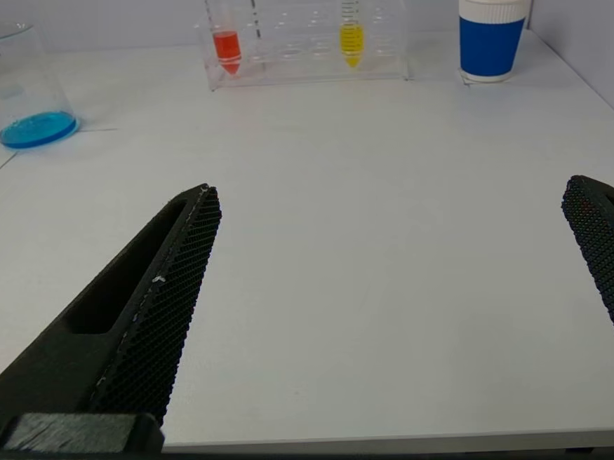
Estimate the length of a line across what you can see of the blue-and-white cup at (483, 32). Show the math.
True size ≈ 6.4 cm
Edge pixels: (459, 32), (521, 32)
Size in pixels = 521 - 459 = 62 px
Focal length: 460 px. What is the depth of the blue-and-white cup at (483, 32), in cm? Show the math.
Depth = focal length * true size / size in pixels = 460 * 6.4 / 62 = 47.5 cm
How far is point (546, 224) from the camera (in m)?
0.329
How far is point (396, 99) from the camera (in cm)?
49.7
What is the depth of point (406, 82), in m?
0.532
